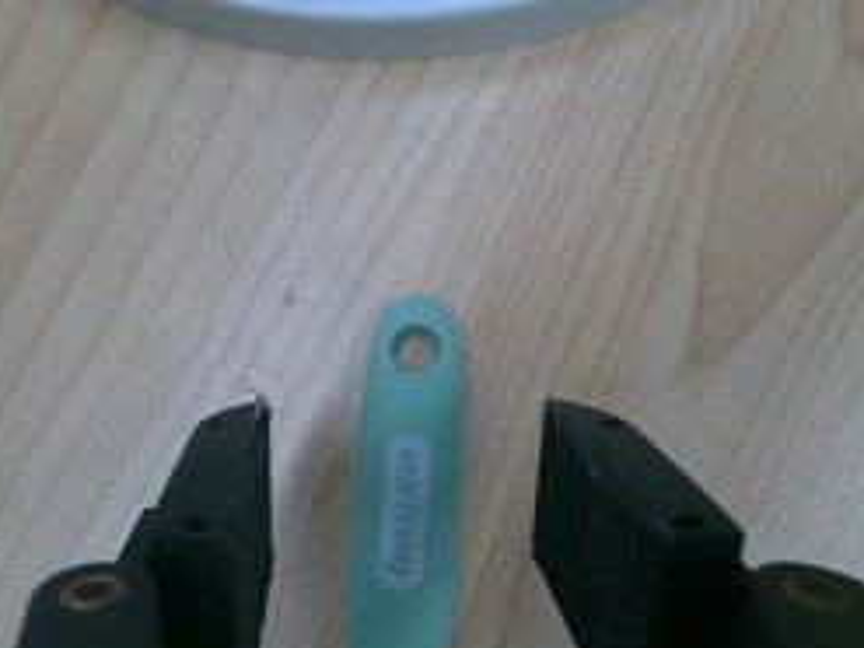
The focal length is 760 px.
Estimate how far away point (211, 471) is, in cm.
8.4
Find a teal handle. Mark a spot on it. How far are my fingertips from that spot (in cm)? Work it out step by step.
Where the fingertips would meet: pixel (390, 471), depth ~ 11.4 cm
Teal handle: pixel (404, 520), depth ~ 12.3 cm
Forward = object depth - fingertip depth = 12.3 - 11.4 = 0.9 cm
Right of the fingertips ~ 0.3 cm
Down from the fingertips ~ 0.9 cm
Distance = sqrt(forward**2 + right**2 + down**2) = sqrt(0.9**2 + 0.3**2 + 0.9**2) = 1.3 cm
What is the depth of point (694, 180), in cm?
12.6
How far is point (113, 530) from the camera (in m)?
0.134
